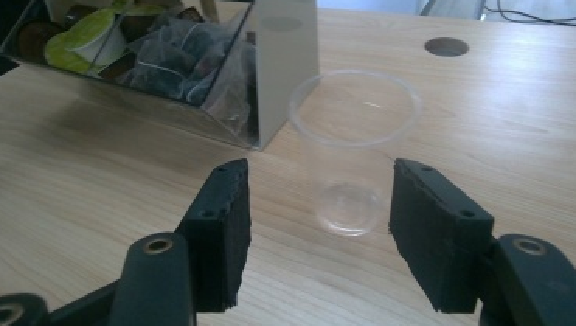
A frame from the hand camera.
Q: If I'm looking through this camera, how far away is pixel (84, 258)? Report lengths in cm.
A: 24.1 cm
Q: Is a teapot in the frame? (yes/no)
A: no
